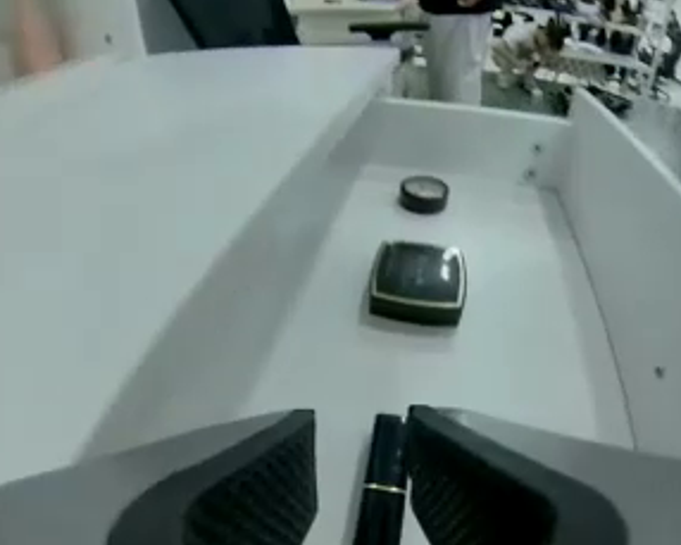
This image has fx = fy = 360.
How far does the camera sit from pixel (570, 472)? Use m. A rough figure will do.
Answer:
Roughly 0.06 m.
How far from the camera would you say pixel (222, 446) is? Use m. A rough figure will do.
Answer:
Roughly 0.09 m.
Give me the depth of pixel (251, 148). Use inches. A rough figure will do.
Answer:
Roughly 6 in.
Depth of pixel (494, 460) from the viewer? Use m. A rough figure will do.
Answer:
Roughly 0.07 m.
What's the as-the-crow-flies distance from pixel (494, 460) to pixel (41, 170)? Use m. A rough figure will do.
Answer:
Roughly 0.23 m.
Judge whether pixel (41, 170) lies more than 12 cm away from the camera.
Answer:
Yes.
